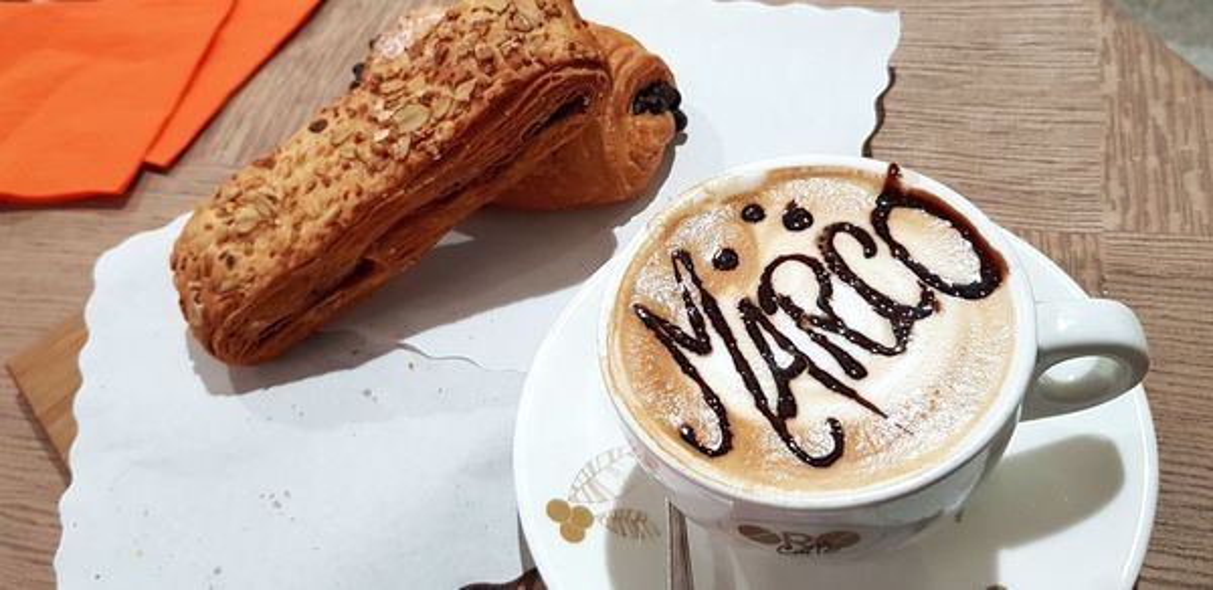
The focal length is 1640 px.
Determine whether the chocolate syrup writing is narrower than 4 centimetres. Format: JSON
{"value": false}
Does the cappuccino stretch wider than 20 centimetres? Format: JSON
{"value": false}
Before the grasp: does the cup rim fit within a 20 centimetres grip aperture? Format: JSON
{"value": true}
